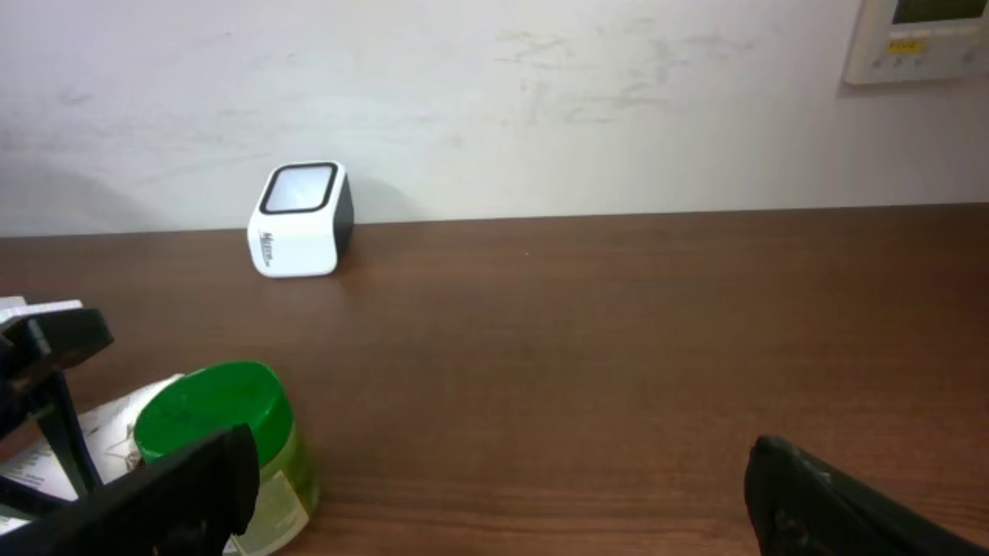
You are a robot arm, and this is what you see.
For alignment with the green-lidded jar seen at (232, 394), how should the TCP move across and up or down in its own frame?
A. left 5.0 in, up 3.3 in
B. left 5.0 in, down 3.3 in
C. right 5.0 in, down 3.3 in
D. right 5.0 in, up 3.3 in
B
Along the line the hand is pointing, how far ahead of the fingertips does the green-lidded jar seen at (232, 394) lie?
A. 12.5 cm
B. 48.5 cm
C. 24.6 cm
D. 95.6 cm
A
